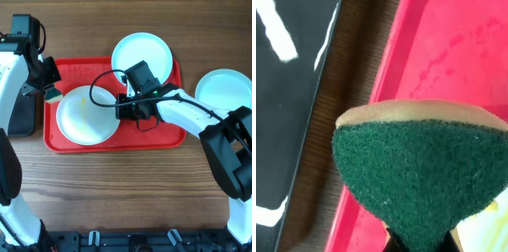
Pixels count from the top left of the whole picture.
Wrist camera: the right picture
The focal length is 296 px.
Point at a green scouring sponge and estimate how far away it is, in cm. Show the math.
Location: (427, 178)
Opposite edges: (334, 134), (465, 217)
Apparent size = sqrt((465 - 334)^2 + (217 - 134)^2) = 155 px
Physical size ≈ 4.2 cm
Depth = focal length * physical size / apparent size = 296 * 4.2 / 155 = 8.0 cm
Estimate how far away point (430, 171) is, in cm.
7.4
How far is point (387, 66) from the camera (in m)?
0.164
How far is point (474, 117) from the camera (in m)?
0.079
